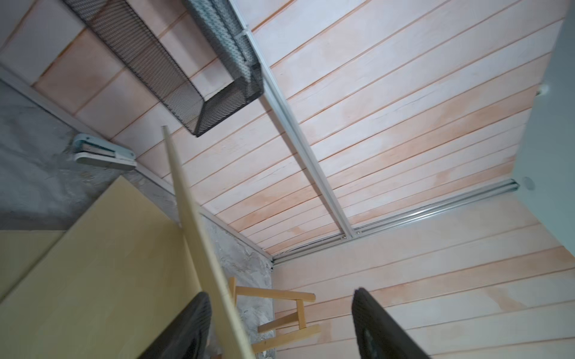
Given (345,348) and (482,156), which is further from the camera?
(345,348)

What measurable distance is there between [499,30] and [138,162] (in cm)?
81.0

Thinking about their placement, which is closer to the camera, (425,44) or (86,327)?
(86,327)

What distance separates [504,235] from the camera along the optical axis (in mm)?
641

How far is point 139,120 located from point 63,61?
0.128 metres

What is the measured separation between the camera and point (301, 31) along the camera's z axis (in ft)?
1.140

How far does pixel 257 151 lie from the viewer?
52.4cm

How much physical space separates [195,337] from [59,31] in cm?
46.7

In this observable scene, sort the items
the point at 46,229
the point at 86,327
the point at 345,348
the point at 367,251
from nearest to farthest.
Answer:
the point at 86,327 < the point at 46,229 < the point at 345,348 < the point at 367,251

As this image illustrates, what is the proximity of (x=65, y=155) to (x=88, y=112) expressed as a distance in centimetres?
8.8

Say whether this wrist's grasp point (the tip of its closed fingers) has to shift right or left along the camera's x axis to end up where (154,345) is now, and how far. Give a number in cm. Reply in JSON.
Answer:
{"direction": "left", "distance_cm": 4.1}

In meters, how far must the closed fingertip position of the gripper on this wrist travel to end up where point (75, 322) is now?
0.334

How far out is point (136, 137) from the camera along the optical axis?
447 mm

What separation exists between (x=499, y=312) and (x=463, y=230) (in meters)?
0.227

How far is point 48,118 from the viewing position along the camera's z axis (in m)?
0.367

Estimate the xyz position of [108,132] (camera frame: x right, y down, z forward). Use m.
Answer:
(-0.370, -0.103, 0.429)

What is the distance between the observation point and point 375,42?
37.3 cm

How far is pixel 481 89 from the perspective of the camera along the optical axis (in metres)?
0.465

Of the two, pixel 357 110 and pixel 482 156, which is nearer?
pixel 357 110

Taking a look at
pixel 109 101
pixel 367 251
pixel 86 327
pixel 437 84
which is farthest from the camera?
pixel 367 251

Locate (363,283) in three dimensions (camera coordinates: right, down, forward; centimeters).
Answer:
(30.7, 35.2, 76.0)

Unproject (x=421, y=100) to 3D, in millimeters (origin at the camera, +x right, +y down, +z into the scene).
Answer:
(324, -181, 469)

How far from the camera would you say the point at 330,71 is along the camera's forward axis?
403 mm

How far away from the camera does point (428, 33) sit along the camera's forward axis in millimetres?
373

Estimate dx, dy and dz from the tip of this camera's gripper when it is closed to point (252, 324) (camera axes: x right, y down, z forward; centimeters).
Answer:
(-9.8, 37.3, 55.0)

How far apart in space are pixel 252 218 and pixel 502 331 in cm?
77.8

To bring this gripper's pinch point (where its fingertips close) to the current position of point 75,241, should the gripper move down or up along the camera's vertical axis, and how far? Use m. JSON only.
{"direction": "down", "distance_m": 0.030}
